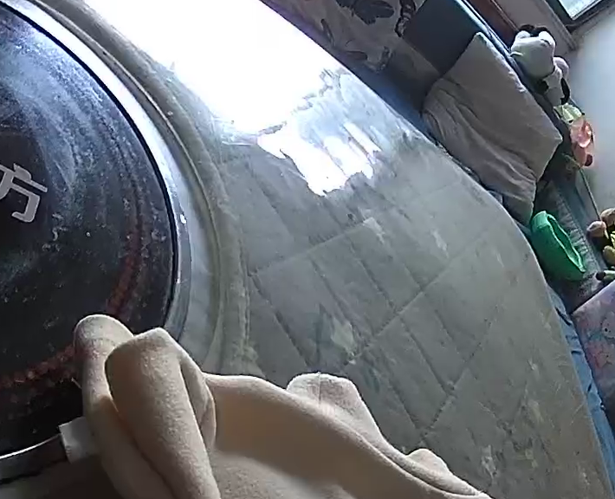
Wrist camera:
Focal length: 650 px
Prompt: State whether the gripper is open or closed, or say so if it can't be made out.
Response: No gripper jaws can be clearly made out, so it isn't possible to tell.

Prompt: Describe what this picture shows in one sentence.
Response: A round black cooktop and a cream-coloured cloth are on a shiny table with a quilted pattern, with a pillow, a green container and soft toys in the background.

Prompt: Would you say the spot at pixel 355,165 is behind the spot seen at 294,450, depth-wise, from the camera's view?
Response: yes

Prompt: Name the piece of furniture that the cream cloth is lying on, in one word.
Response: Table

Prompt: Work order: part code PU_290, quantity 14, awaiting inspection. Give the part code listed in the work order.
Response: The part code is PU_290.

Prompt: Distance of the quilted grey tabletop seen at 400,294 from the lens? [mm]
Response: 385 mm or so.

